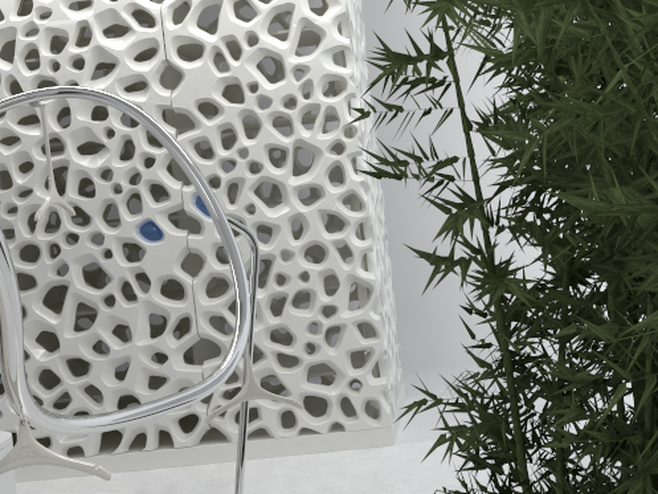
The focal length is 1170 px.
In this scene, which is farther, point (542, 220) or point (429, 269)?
point (429, 269)

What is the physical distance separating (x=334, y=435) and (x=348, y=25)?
2.24m

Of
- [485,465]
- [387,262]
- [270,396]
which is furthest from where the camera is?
[387,262]

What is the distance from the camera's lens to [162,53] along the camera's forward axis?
6.41 metres

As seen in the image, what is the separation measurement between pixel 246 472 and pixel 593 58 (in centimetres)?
368

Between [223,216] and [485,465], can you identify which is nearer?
[485,465]

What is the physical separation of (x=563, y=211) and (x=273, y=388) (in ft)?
15.6

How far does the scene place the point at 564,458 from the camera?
13.3 ft

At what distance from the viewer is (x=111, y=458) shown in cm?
662

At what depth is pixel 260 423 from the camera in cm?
651

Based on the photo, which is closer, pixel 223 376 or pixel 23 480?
pixel 223 376

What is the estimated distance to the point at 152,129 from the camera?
5.52 m

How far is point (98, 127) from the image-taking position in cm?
649

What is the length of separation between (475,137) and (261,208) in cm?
259

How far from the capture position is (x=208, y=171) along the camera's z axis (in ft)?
21.1

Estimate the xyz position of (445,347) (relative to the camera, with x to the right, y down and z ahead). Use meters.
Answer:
(0.86, 0.74, 8.64)

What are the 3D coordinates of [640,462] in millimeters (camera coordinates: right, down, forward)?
(736, 511, 2753)

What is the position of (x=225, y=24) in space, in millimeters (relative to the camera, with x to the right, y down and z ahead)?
(-556, -1203, 6363)

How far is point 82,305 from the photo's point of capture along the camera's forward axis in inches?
283

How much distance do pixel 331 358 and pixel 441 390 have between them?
1576mm

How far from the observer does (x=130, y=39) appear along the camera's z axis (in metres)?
6.44

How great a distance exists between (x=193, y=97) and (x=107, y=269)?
41.5 inches

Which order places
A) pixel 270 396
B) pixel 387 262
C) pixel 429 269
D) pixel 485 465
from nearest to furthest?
1. pixel 485 465
2. pixel 270 396
3. pixel 387 262
4. pixel 429 269
